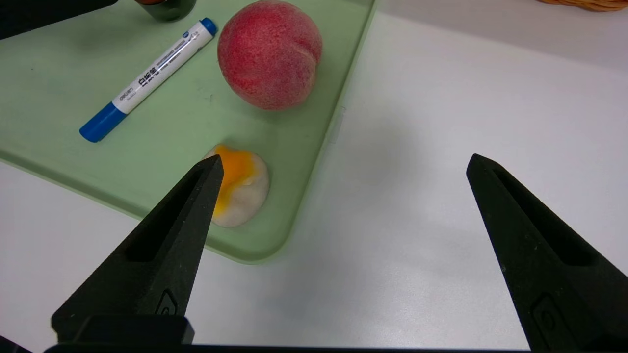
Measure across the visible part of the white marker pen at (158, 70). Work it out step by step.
Physical size: about 14.5 cm
Endpoints: (85, 138), (212, 22)
Size in pixels = sqrt((212 - 85)^2 + (138 - 22)^2) = 172 px
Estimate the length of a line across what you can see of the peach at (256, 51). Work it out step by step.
Physical size: about 6.6 cm
Endpoints: (218, 43), (316, 65)
Size in pixels = sqrt((316 - 218)^2 + (65 - 43)^2) = 100 px
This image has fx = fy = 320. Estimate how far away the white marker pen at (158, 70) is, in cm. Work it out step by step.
Depth = focal length * physical size / size in pixels = 320 * 14.5 / 172 = 27.0 cm
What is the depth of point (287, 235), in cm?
24.8
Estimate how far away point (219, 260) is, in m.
0.255
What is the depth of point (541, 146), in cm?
23.3
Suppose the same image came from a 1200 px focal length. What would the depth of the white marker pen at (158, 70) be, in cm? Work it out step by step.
Depth = focal length * physical size / size in pixels = 1200 * 14.5 / 172 = 101.2 cm
